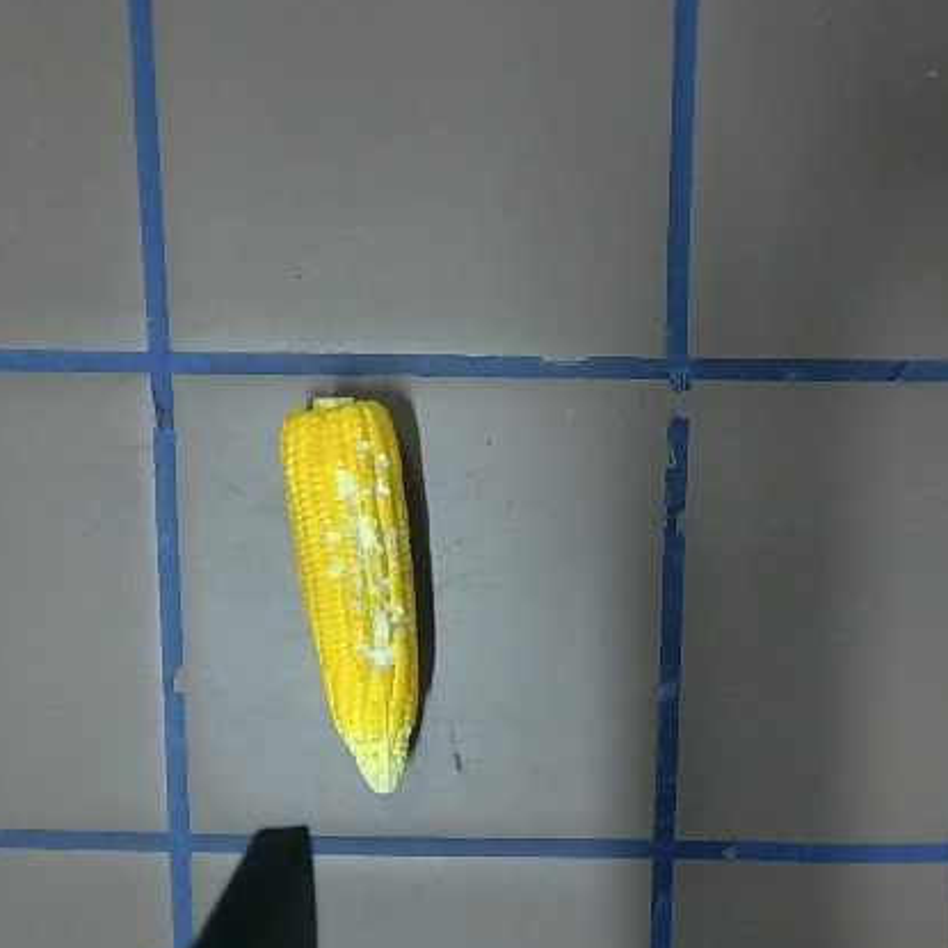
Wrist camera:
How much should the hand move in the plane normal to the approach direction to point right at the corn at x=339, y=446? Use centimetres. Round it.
10 centimetres left and 3 centimetres up
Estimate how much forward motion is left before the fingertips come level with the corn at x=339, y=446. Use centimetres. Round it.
31 centimetres
